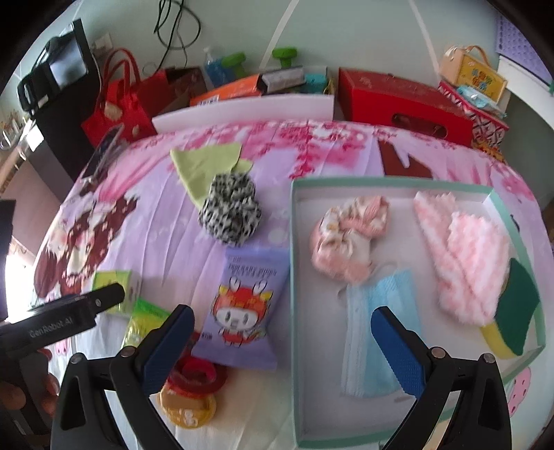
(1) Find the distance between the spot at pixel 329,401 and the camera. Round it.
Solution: Around 13 cm.
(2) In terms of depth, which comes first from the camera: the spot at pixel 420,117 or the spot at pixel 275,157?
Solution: That would be the spot at pixel 275,157.
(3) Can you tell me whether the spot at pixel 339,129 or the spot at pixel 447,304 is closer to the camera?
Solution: The spot at pixel 447,304, I think.
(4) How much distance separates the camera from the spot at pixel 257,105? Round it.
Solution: Estimated at 34 cm.
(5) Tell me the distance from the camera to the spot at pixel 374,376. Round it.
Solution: The spot at pixel 374,376 sits about 11 cm away.
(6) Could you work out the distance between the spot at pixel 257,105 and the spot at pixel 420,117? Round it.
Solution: 35 cm
